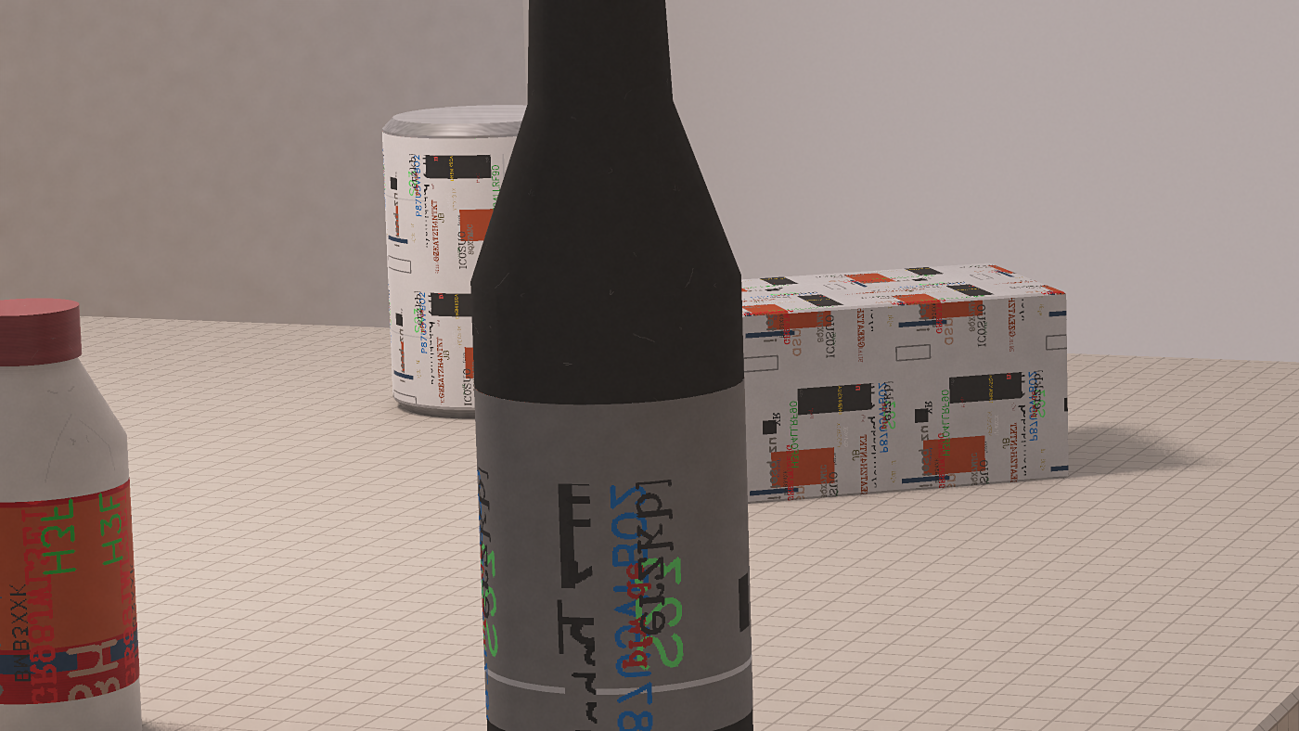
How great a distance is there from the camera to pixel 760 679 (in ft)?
3.620

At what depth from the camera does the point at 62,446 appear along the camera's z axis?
1032 millimetres

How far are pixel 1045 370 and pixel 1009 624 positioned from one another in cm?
21.4

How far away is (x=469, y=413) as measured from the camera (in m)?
1.507

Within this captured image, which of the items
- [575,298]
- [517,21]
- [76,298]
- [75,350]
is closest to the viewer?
[575,298]

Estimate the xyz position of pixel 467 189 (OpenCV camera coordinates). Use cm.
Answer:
(-6.7, -6.4, 149.1)

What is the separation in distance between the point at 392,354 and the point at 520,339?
656 mm

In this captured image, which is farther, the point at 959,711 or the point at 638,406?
the point at 959,711

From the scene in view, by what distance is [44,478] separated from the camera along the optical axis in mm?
1030

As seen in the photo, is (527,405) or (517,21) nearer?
(527,405)

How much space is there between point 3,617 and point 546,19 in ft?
0.830

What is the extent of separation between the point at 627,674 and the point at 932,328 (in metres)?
0.479

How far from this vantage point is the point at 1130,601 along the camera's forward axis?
1.182 meters

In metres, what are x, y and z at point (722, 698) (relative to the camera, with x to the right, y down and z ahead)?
(0.016, 0.073, 0.895)

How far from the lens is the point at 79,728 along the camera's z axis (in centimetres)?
104.3

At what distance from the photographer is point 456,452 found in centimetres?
144.5

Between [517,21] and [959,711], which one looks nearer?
[959,711]

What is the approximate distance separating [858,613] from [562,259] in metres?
0.329

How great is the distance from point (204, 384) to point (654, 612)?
0.744 meters

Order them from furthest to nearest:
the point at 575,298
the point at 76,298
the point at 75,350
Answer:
the point at 76,298 > the point at 75,350 > the point at 575,298

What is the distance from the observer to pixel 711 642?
0.891 m

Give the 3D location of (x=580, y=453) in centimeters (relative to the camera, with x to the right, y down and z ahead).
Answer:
(-1.5, 1.9, 87.5)

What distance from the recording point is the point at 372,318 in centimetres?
606.4
